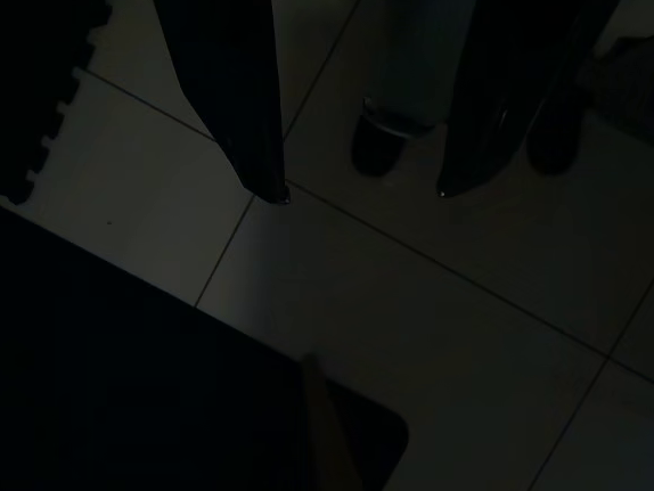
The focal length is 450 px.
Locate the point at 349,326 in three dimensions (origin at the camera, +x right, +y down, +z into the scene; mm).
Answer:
(34, 122, 680)

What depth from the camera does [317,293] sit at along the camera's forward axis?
677mm

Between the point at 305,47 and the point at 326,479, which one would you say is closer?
the point at 326,479

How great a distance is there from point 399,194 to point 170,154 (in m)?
0.34

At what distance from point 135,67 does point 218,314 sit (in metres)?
0.38

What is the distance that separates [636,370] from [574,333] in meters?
0.12

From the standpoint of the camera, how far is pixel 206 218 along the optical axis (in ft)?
2.20

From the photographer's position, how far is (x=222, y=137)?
0.277ft

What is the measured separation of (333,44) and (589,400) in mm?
663

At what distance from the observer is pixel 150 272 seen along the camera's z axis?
26.61 inches

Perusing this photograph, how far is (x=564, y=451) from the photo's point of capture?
695mm

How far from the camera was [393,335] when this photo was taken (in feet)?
2.23

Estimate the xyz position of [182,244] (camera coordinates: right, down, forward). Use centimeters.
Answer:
(-21.5, -0.2, 67.3)

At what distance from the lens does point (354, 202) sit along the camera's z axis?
2.193 ft

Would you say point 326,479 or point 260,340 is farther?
point 260,340

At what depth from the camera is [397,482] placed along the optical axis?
2.291 ft

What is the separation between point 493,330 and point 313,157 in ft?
1.23

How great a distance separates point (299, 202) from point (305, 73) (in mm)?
187

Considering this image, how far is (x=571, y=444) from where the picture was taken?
694mm

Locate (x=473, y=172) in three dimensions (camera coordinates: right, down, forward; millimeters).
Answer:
(31, -15, 95)
